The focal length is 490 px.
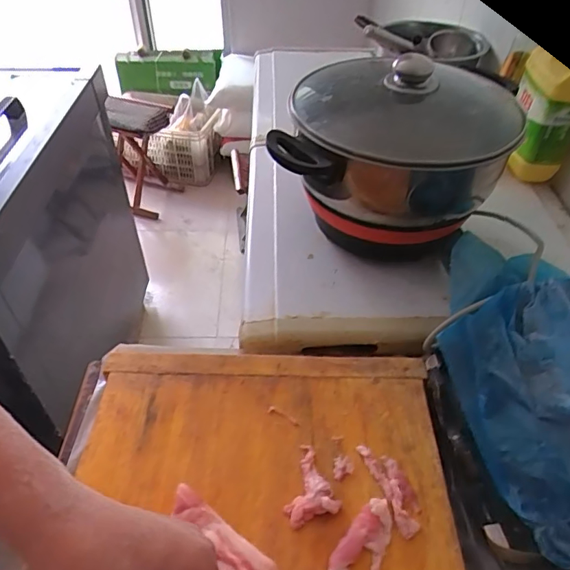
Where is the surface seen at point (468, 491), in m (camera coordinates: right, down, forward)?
(0.178, 0.201, 0.474)

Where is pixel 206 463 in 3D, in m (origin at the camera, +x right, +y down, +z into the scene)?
(-0.077, 0.173, 0.474)

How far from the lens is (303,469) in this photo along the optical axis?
47.3cm

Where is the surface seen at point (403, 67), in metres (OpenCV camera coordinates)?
(0.141, -0.259, 0.581)

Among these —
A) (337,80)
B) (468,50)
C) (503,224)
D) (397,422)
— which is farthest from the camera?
(468,50)

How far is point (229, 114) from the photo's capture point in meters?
2.318

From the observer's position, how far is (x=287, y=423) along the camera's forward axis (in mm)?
510

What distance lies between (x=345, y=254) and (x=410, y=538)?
16.30 inches

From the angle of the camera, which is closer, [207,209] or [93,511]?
[93,511]

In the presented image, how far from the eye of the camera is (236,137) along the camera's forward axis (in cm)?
240.6

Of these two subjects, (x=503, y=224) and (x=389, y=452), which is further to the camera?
(x=503, y=224)

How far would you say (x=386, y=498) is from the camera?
0.449m

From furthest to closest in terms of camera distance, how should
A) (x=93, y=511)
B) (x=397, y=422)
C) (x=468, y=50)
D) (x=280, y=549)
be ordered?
1. (x=468, y=50)
2. (x=397, y=422)
3. (x=280, y=549)
4. (x=93, y=511)

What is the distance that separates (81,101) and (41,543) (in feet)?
4.457

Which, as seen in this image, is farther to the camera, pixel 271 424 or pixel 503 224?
pixel 503 224

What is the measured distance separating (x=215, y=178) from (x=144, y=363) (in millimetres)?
1999

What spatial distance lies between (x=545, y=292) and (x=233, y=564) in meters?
0.389

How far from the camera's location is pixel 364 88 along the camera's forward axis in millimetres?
621

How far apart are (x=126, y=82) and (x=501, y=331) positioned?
2.614 m

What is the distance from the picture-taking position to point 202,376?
0.547 meters

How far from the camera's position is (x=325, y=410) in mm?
520

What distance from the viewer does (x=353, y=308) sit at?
699mm

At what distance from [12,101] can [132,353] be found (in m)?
0.790
